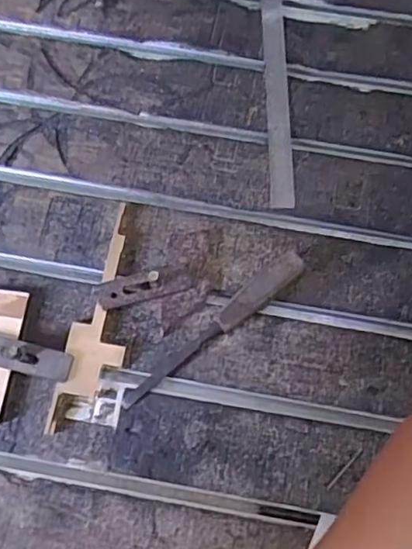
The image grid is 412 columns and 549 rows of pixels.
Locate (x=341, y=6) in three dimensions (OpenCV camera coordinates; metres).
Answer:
(0.173, -0.344, 0.735)

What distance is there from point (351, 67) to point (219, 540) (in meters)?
0.554

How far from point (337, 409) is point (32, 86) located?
20.06 inches

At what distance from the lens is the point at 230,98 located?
2.275ft

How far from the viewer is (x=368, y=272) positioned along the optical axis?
2.052ft

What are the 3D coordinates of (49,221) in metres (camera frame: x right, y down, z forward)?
(-0.174, -0.059, 0.649)

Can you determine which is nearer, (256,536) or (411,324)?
(256,536)

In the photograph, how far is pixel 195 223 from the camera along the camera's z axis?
641mm

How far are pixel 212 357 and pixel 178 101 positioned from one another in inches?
12.15

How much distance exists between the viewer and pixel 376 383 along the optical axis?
588 mm

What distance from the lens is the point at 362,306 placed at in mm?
615

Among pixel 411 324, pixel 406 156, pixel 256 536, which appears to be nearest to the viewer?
pixel 256 536

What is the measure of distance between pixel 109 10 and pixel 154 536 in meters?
0.603

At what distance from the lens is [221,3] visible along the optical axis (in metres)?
0.731

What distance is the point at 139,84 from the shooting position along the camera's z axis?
695 millimetres

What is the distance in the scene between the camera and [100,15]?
718mm

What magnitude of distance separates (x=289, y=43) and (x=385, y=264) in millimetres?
296

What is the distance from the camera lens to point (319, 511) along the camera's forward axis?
55.8 cm

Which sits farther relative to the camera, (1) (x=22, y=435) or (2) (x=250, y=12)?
(2) (x=250, y=12)

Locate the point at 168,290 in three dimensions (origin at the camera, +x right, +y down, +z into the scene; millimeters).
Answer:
(-39, 17, 607)

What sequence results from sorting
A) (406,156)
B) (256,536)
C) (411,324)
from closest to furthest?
(256,536), (411,324), (406,156)

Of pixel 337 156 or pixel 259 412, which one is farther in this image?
pixel 337 156

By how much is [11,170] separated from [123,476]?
36.0 centimetres
